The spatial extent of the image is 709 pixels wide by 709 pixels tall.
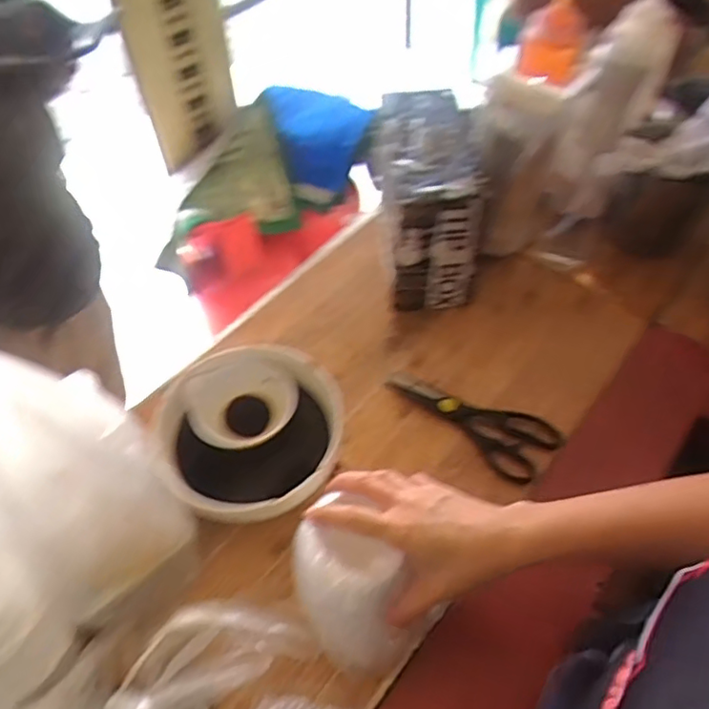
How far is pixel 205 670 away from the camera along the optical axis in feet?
1.52

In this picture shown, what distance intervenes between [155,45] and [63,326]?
625mm

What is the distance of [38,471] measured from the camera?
41.4cm

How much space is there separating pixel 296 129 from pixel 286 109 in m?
0.05

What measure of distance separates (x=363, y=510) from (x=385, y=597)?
0.07 metres

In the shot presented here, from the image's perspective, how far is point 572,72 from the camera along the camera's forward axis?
819 millimetres

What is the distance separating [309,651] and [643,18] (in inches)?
34.17

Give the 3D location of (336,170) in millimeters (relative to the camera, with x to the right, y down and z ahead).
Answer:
(-44, -448, 1459)

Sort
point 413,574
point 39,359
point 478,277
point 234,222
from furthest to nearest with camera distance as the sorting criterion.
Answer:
point 234,222
point 39,359
point 478,277
point 413,574

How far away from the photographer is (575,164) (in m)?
0.74

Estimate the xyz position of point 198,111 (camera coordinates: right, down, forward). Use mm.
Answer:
(-353, -552, 1353)

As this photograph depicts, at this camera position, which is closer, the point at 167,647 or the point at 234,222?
the point at 167,647

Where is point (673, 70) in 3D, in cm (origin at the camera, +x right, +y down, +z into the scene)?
(53.7, -47.9, 102.0)

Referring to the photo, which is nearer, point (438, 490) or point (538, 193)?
point (438, 490)

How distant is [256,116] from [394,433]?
3.211ft

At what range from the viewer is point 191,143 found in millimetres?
1354

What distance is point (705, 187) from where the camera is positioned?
28.09 inches

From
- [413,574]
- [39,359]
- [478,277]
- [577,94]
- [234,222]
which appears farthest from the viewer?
[234,222]

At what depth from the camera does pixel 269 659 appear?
46.8 cm

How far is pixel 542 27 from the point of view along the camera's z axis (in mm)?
754

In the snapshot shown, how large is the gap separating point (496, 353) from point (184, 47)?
38.13 inches

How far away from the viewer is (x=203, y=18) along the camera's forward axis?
1.24 meters

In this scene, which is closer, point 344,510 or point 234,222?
point 344,510
